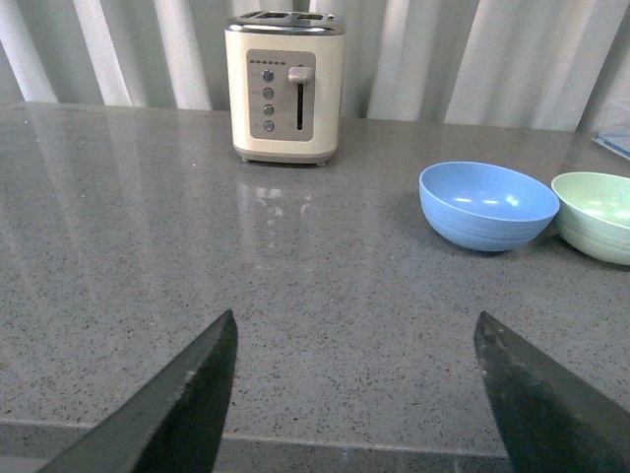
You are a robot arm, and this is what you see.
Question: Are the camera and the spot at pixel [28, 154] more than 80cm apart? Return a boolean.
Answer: False

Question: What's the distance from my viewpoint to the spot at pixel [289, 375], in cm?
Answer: Looks like 26.3cm.

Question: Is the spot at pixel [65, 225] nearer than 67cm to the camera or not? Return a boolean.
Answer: True

